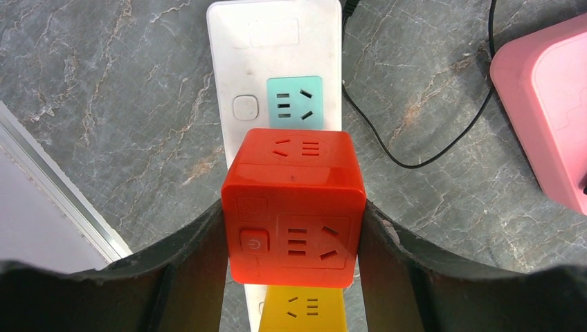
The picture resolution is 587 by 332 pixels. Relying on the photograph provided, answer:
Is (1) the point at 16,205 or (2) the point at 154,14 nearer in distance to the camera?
(2) the point at 154,14

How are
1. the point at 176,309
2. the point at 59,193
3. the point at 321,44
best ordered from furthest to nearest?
1. the point at 59,193
2. the point at 321,44
3. the point at 176,309

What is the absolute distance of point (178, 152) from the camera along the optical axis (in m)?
0.235

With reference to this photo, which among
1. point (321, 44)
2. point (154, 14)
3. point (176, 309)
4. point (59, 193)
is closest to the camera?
point (176, 309)

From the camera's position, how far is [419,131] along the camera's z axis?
0.717 feet

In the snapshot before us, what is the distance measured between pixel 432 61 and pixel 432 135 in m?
0.052

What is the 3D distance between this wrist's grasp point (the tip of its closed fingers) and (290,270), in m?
0.031

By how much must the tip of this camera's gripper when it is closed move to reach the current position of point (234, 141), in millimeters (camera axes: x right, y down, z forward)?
(-40, -35, 48)

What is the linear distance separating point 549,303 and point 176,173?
242 millimetres

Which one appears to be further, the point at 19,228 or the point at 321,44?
the point at 19,228

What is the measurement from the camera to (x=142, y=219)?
0.259m

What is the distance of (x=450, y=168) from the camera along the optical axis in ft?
0.746

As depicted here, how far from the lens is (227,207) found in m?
0.123

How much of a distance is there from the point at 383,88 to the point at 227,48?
10.8 cm

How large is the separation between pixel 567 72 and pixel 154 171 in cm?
27.8

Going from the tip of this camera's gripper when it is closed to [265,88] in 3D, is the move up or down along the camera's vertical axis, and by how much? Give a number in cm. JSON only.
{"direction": "up", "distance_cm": 6.7}

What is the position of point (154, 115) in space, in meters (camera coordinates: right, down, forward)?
(-0.108, -0.039, 0.225)

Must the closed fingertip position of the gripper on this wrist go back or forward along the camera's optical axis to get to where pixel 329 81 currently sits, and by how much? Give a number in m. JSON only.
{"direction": "forward", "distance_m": 0.032}

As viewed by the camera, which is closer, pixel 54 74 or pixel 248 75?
pixel 248 75

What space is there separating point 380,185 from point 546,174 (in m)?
0.111

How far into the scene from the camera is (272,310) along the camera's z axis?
0.691 ft

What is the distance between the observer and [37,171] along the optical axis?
260mm

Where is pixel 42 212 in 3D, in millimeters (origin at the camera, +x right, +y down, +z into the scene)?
(-244, 44, 283)

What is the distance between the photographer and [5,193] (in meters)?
0.267

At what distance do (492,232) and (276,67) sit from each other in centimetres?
21.7

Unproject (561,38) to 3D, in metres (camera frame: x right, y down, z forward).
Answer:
(0.133, -0.065, 0.150)

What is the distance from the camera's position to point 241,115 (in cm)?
19.0
